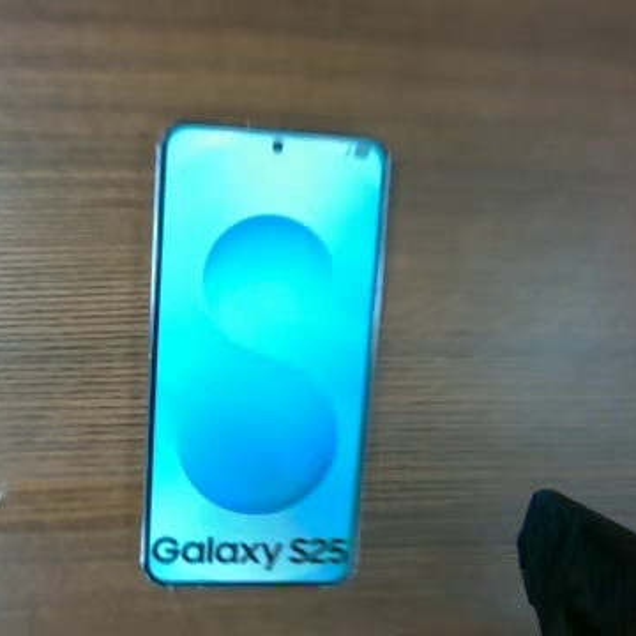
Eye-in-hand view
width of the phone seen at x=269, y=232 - 7 centimeters
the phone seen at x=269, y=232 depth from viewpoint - 18 centimeters
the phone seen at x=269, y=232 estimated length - 14 centimeters
